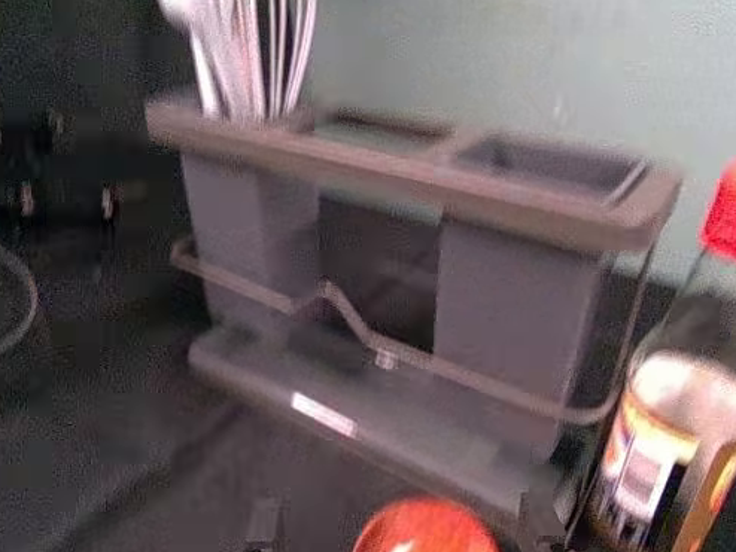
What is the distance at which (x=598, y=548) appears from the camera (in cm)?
25.5

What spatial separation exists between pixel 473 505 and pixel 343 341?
136 mm

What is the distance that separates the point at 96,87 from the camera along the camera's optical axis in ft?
2.572

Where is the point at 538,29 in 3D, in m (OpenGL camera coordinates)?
(0.204, 0.295, -0.711)

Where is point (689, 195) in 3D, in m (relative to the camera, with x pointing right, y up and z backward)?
(0.380, 0.095, -0.699)

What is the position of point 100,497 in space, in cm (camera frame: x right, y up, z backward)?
(-13.2, -11.0, -28.2)

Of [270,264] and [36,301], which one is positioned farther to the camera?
[36,301]

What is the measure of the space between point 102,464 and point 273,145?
7.52 inches

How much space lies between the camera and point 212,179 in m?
0.289

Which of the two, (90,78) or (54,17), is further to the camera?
(90,78)

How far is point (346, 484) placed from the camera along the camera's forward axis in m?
0.287

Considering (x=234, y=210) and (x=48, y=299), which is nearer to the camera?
(x=234, y=210)

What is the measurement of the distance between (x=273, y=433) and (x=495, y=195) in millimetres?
189

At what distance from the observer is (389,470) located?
0.292 metres

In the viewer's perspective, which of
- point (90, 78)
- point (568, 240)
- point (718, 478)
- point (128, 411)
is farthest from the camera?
point (90, 78)

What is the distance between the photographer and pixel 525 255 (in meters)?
0.208

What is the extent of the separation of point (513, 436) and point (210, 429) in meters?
0.166

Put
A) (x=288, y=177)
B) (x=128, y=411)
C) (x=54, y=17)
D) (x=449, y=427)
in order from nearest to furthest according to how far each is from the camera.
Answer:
(x=288, y=177)
(x=449, y=427)
(x=128, y=411)
(x=54, y=17)

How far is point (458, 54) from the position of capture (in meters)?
0.778

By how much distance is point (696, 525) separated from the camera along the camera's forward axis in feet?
0.733

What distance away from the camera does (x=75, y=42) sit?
0.747 m

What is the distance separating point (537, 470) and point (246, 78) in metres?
0.231

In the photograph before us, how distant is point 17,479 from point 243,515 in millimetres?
124
